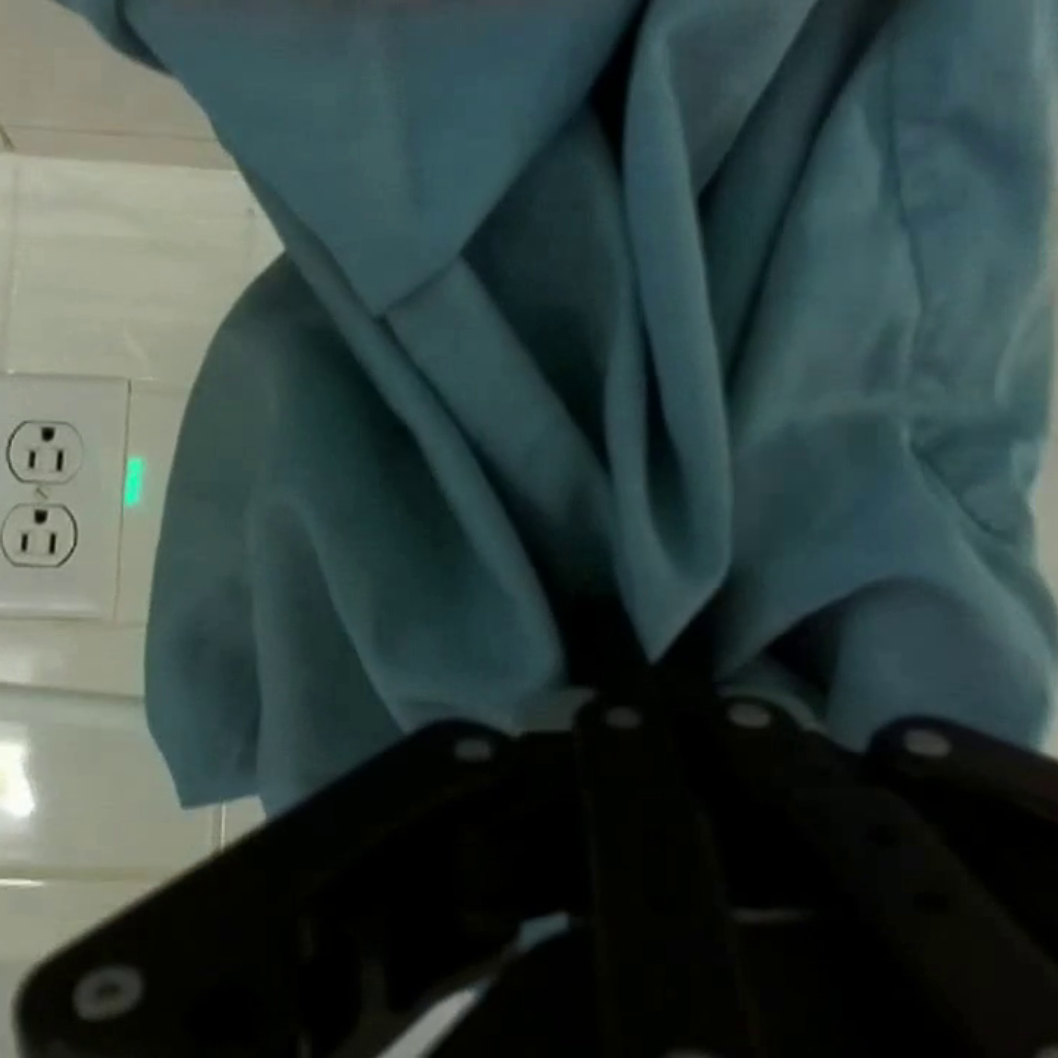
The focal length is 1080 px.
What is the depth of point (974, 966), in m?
0.079
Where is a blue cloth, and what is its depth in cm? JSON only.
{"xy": [629, 365], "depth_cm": 14.9}
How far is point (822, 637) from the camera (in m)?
0.163
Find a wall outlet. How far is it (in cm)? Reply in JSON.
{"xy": [49, 457], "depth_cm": 49.5}
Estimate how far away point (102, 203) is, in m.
0.519
